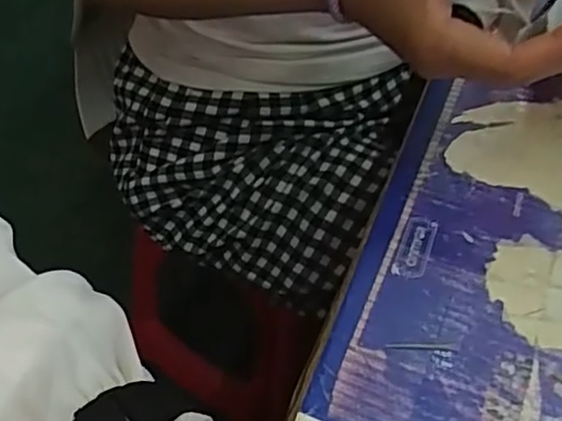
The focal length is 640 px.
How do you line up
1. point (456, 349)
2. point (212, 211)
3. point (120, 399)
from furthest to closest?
1. point (212, 211)
2. point (456, 349)
3. point (120, 399)

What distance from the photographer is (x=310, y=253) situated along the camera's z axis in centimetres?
55.4

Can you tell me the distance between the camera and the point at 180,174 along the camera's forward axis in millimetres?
560

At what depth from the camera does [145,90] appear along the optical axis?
58.4 cm

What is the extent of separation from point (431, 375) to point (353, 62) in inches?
13.27

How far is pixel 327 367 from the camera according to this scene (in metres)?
0.31

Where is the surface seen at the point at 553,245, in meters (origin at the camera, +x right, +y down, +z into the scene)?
(0.153, 0.021, 0.388)

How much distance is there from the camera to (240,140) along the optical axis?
55.1 centimetres

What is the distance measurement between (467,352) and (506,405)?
0.099 ft

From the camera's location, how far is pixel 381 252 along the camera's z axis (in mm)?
366

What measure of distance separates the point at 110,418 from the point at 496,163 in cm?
30.0

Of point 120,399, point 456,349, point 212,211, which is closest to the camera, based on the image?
point 120,399

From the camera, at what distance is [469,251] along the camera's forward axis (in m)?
0.38

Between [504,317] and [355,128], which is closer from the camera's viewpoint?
[504,317]

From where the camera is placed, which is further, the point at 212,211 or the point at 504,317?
the point at 212,211

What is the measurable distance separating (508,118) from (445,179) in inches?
3.16

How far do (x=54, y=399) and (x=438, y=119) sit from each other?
306mm

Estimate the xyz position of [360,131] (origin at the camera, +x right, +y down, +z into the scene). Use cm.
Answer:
(6.8, -6.9, 59.4)

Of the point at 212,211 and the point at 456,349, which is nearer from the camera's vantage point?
the point at 456,349

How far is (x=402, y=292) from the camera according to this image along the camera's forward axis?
35.3 centimetres

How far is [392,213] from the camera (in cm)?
38.8

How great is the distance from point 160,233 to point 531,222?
33.0cm

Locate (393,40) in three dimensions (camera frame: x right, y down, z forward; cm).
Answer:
(6.4, -9.9, 39.9)
